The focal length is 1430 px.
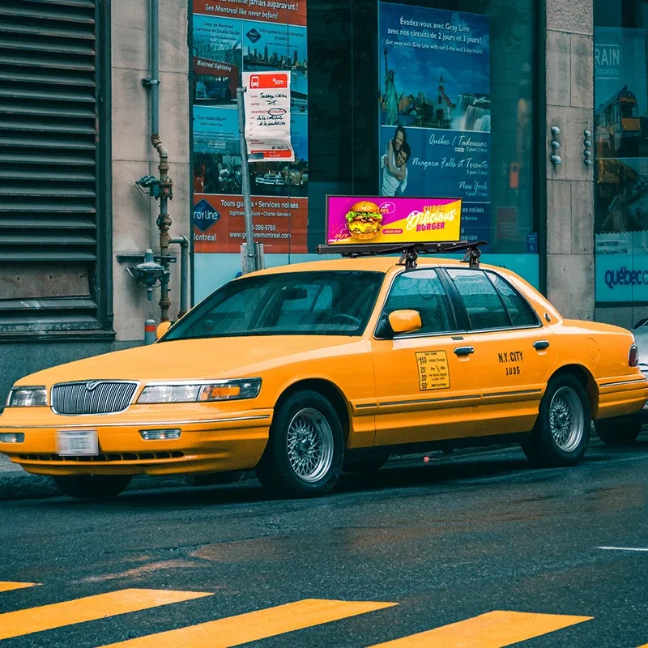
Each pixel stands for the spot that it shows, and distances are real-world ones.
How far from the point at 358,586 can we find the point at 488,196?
1518cm

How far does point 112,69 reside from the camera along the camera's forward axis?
16.9 m

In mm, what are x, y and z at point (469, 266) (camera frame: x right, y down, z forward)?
(1099, -438, 10844)

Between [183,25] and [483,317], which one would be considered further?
[183,25]

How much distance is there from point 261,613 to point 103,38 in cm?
1241

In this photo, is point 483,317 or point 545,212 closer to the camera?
point 483,317

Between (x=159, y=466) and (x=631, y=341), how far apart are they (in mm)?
4948

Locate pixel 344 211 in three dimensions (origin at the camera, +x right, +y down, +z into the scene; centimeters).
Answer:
(25, -137, 1745)

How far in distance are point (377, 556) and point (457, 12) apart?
14.7m

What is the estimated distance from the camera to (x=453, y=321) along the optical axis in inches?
408

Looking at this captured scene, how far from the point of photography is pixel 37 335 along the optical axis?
16234mm

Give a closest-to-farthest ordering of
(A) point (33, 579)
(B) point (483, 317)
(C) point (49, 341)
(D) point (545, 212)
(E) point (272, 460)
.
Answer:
(A) point (33, 579) → (E) point (272, 460) → (B) point (483, 317) → (C) point (49, 341) → (D) point (545, 212)

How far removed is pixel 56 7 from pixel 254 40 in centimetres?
265

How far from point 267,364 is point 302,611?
11.6ft

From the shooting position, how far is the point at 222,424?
28.3ft

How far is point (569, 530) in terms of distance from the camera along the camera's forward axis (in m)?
7.52

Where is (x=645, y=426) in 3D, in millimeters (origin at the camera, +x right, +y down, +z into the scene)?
(3542, 1130, 15820)

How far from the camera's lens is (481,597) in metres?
5.70

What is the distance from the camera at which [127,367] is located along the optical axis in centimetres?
910

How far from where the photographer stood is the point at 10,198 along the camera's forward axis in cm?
1623

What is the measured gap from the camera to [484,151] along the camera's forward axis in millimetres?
20594

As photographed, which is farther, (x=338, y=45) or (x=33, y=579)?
(x=338, y=45)

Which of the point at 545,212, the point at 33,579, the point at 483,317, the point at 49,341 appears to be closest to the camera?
the point at 33,579
